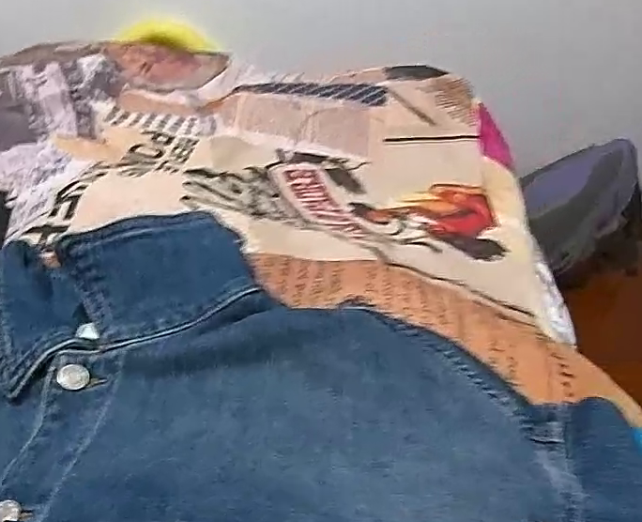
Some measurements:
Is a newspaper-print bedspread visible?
Yes.
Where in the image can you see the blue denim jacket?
(251, 503)
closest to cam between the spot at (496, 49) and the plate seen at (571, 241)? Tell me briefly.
I can't find the plate in this picture.
